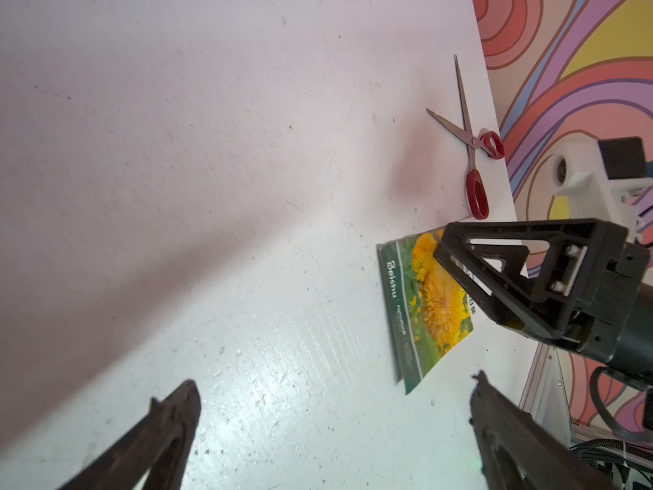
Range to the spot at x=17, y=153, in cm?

9.6

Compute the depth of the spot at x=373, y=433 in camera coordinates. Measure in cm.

20.4

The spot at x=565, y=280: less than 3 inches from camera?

no

